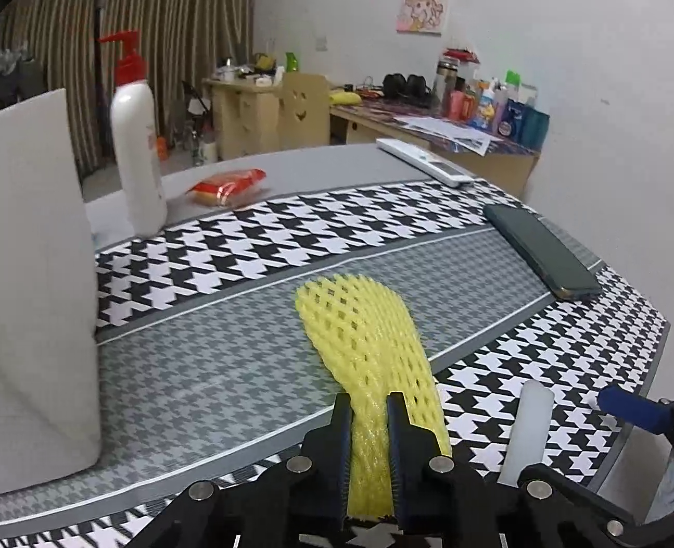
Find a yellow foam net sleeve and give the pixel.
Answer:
(361, 338)

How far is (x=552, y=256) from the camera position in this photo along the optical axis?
0.276 meters

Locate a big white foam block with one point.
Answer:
(17, 295)

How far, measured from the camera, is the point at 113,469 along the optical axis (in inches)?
4.38

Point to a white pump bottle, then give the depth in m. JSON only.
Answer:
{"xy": [133, 154], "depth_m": 0.221}

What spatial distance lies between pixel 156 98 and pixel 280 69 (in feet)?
6.927

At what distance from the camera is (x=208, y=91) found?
2585 mm

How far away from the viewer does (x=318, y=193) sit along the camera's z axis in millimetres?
353

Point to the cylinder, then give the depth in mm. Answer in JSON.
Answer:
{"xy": [529, 430], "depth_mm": 133}

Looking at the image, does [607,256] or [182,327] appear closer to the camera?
[182,327]

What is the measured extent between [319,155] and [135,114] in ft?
0.994

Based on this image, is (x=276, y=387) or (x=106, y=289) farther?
(x=106, y=289)

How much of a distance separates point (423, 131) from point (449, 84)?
0.480 m

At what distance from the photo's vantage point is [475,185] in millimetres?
448

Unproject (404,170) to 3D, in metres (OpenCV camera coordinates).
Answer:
(0.096, -0.155, 0.448)

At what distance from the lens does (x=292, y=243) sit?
270mm

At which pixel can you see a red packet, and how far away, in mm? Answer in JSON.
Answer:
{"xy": [227, 185], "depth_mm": 310}

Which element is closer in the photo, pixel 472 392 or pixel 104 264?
pixel 472 392

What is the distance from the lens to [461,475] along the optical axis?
6.4 cm

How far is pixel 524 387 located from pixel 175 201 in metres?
0.377

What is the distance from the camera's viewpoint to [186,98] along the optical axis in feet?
8.512

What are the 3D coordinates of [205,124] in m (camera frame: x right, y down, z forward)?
(-1.223, -1.409, 2.567)
